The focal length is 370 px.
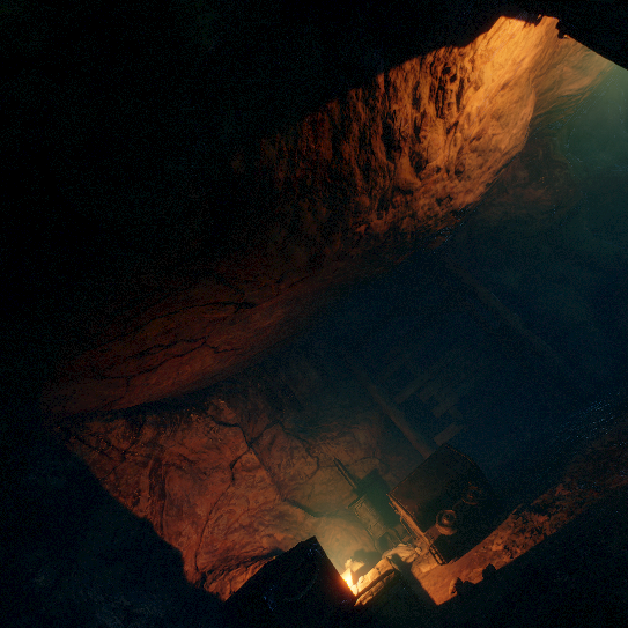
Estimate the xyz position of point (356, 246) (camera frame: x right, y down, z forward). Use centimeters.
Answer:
(62, -97, 545)

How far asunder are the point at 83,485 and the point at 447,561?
5.82m

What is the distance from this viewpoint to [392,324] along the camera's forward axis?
430 inches

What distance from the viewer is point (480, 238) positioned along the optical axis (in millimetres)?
9728

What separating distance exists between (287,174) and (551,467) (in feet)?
19.9

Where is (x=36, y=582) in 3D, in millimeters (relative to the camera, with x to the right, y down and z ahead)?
(-3917, 3784, 4984)

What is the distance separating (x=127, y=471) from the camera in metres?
6.37

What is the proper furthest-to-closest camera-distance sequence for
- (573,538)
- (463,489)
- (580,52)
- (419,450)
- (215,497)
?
(419,450) → (215,497) → (580,52) → (463,489) → (573,538)

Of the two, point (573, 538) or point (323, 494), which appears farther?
point (323, 494)

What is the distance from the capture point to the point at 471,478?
6321mm

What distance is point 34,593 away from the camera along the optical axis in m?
4.95

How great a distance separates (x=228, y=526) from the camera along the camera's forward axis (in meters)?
8.01

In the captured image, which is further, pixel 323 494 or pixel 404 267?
pixel 323 494

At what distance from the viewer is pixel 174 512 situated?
290 inches

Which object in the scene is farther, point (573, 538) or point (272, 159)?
point (573, 538)

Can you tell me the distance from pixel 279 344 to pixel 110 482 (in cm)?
441

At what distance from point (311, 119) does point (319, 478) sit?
8544mm

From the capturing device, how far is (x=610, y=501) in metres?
4.26

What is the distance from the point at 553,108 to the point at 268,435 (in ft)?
31.0

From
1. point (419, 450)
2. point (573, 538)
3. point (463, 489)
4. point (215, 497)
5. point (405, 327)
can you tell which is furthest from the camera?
point (405, 327)

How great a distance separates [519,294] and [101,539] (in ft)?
35.1

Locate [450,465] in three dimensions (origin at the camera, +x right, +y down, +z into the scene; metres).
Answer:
(2.39, 2.66, 6.48)

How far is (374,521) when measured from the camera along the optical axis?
8.06 meters
